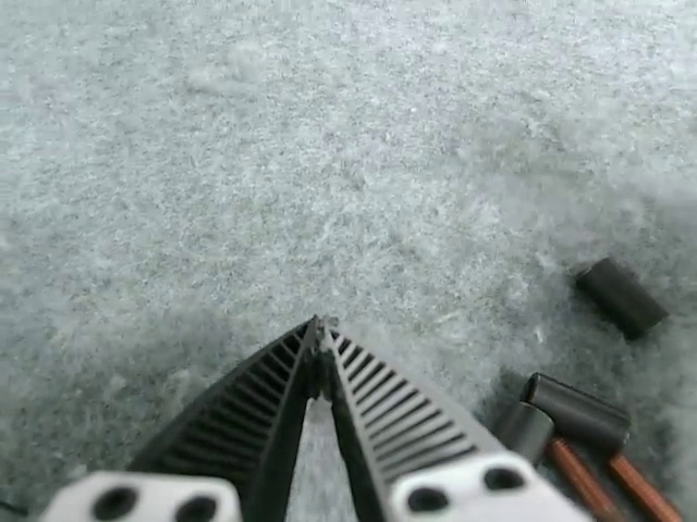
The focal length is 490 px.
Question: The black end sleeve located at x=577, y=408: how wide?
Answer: 1.7 cm.

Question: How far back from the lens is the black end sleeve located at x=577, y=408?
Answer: 16.8 cm.

